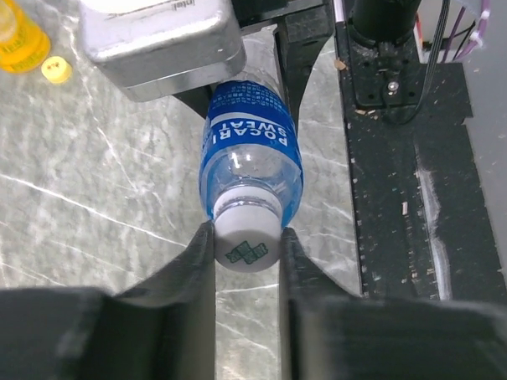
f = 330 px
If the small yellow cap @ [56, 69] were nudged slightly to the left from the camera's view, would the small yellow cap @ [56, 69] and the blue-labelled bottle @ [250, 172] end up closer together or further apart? further apart
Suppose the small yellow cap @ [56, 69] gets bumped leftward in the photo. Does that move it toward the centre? no
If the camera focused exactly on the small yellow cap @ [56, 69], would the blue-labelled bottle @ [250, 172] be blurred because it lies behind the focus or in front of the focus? in front of the focus
